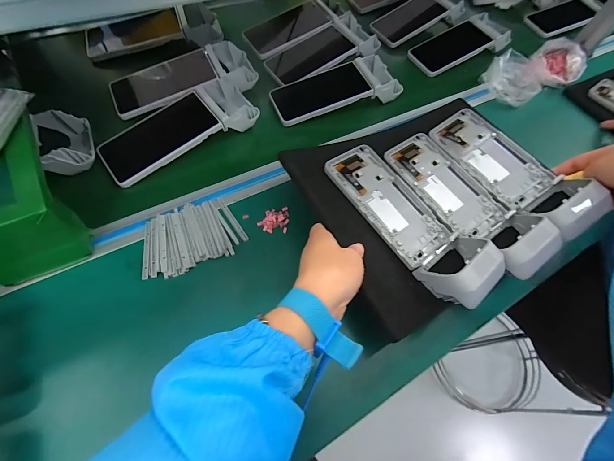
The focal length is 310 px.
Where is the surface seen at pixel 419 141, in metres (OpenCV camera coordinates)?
(0.163, -0.129, 0.443)

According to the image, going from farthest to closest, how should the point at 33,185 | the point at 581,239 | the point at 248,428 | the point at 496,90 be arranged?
the point at 496,90 → the point at 581,239 → the point at 33,185 → the point at 248,428

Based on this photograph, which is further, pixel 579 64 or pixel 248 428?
pixel 579 64

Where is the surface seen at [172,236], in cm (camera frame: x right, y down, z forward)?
(-16.4, 0.7, 37.7)

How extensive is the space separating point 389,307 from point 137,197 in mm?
371

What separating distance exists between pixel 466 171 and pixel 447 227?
0.332ft

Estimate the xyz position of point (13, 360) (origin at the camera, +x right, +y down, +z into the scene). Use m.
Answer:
(-0.296, 0.130, 0.314)

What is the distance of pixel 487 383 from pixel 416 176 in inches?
41.99

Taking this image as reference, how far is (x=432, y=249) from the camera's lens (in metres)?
0.366

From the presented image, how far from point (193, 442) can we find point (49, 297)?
0.287 meters

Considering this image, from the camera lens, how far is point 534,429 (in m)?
0.916

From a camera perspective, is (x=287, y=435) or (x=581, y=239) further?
(x=581, y=239)

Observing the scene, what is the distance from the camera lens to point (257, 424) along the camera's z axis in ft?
0.621

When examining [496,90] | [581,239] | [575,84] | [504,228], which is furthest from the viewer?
[575,84]

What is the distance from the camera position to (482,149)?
0.446 m

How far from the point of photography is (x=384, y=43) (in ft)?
2.116

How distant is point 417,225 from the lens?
373 millimetres

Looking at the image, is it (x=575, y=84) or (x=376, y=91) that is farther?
(x=575, y=84)

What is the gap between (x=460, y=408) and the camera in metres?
1.045

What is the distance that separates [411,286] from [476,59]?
22.51 inches

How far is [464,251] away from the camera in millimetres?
373

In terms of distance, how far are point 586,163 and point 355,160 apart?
29.6 cm

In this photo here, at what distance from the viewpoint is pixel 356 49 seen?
22.32 inches
